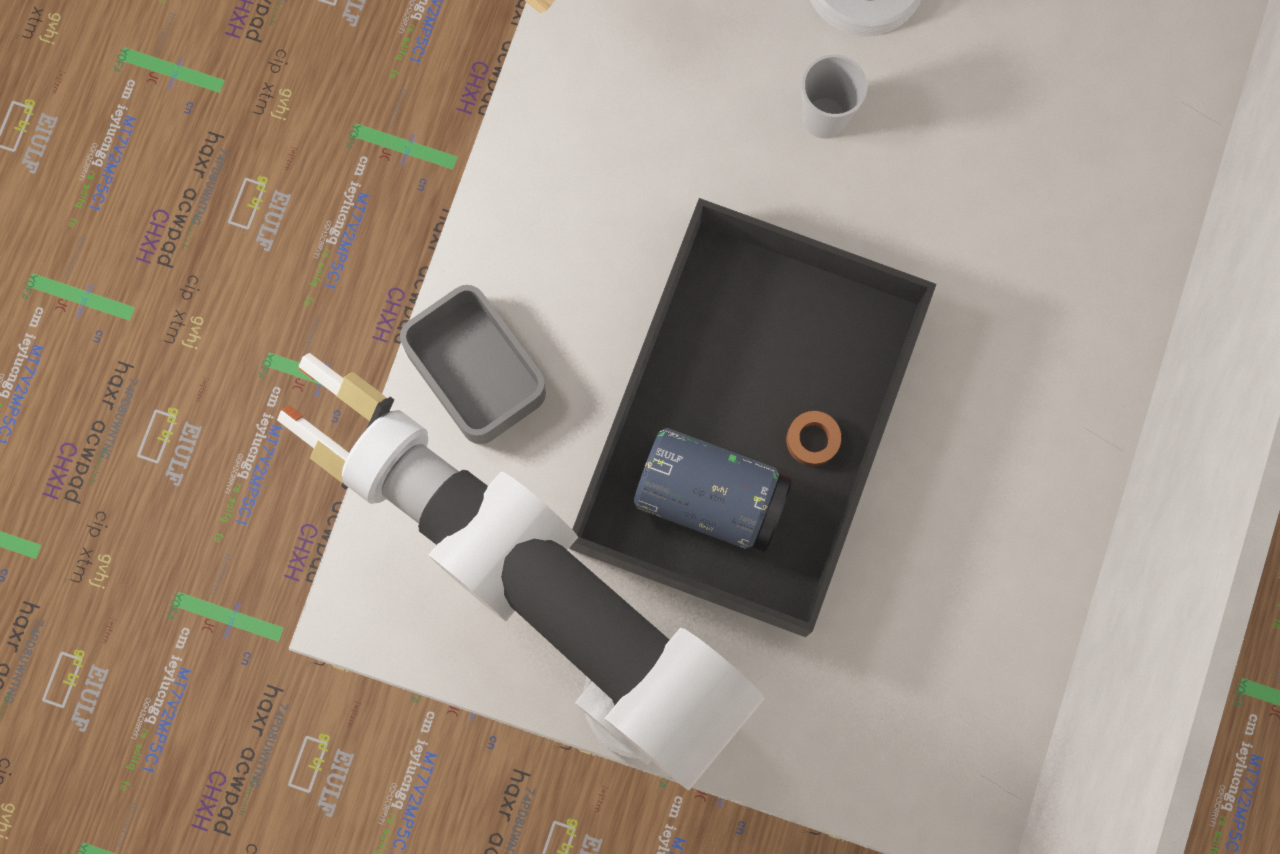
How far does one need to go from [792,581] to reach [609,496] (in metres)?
0.209

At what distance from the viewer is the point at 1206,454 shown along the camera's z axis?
1.791m

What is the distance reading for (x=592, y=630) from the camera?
1.701m

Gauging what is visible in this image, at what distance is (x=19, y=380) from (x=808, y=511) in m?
1.369

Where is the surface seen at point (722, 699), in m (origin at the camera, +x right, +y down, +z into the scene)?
(0.068, 0.223, 1.644)

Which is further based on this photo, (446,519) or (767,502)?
(767,502)

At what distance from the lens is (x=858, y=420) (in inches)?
82.80

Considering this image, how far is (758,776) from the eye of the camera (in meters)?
2.038

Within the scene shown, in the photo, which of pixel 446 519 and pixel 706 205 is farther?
pixel 706 205

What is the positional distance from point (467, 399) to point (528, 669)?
0.289 meters

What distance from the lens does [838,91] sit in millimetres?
2142

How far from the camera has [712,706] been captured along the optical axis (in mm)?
1642

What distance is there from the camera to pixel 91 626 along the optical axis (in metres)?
2.853

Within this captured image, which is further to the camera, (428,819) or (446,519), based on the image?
(428,819)

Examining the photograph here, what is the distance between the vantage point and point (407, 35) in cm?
301.9

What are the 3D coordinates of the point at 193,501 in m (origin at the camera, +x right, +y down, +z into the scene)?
(-0.643, 0.107, 2.887)

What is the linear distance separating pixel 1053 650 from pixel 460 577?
66.8 cm
